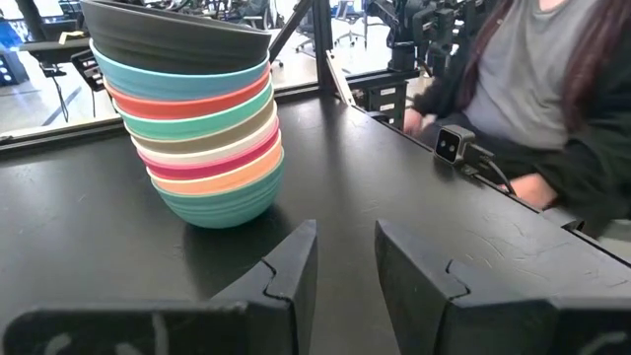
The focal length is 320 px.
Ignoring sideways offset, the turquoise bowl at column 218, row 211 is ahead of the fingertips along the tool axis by 20.7 cm.
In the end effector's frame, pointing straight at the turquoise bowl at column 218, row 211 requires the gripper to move down.
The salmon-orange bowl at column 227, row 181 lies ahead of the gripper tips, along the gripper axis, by 19.9 cm.
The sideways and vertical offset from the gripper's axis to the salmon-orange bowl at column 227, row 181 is 10.1 cm left and 5.3 cm down.
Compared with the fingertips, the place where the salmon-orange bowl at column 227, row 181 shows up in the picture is higher.
